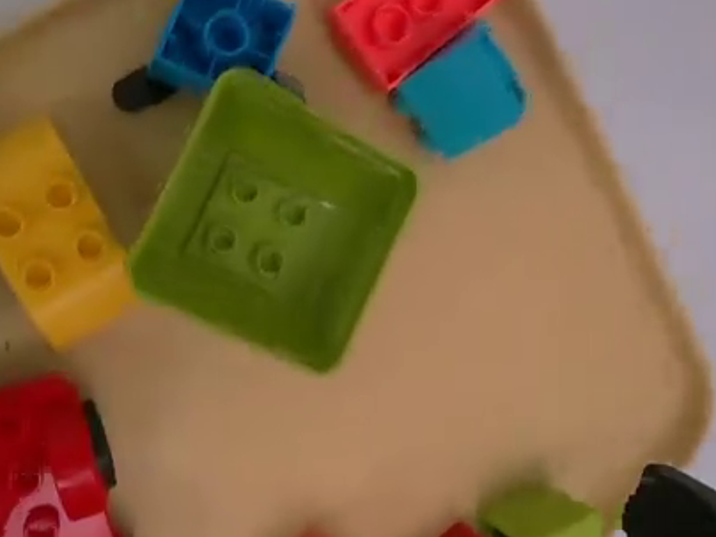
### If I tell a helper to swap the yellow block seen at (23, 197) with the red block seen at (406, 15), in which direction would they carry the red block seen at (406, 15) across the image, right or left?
left

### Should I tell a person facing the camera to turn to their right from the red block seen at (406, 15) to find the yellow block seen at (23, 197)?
yes

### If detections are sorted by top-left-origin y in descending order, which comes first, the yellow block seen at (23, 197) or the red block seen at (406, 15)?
the yellow block

